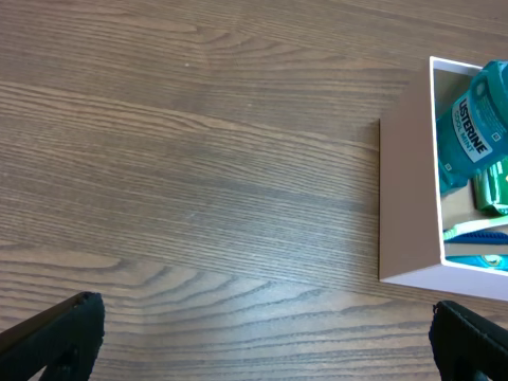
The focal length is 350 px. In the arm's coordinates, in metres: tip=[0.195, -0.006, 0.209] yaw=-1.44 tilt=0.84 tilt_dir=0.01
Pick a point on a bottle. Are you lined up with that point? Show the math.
Bottle: pixel (495, 125)
Where the gripper would land if it went straight down: (226, 322)
Error right in the image ≈ 0.198 m
Error up in the image ≈ 0.146 m
Image right, in the arm's axes = (cos(yaw), sin(yaw)) = (cos(-1.44), sin(-1.44)) = (0.130, -0.991)
Image up, in the arm's axes = (-sin(yaw), cos(yaw)) = (0.991, 0.130)
Move = error right · image right + error up · image up = 0.198 · (0.130, -0.991) + 0.146 · (0.991, 0.130) = (0.170, -0.177) m
Target = tip + move = (0.195, -0.006) + (0.170, -0.177) = (0.365, -0.183) m
Length of the move = √(0.170² + (-0.177)²) = 0.245 m
Lined up (within 0.02 m)? 0.245 ≥ 0.02, so no
